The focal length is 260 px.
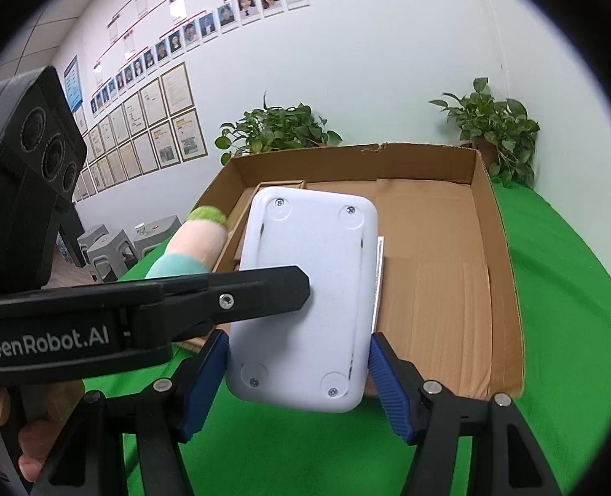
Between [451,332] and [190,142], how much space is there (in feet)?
5.56

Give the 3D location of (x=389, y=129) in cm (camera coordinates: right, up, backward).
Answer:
(38.5, 55.1, -106.2)

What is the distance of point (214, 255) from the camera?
331 mm

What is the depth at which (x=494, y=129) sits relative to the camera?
2.211 ft

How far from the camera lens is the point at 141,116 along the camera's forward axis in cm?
144.9

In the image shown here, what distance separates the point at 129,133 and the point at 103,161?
2.033 feet

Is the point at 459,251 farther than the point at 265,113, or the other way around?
the point at 265,113

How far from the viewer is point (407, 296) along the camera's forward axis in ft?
0.92

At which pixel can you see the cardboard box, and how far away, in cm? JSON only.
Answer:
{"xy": [501, 268], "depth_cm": 21.8}

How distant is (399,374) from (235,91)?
1483mm

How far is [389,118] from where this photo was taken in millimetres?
1033

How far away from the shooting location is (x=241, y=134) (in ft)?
3.63

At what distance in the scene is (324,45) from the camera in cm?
92.5

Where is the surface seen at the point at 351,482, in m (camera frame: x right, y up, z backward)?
(0.043, -0.202, -0.153)

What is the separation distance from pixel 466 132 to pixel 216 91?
4.168 feet

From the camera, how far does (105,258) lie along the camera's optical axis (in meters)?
1.55

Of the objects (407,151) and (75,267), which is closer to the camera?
(407,151)

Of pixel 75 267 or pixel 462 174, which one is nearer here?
pixel 462 174
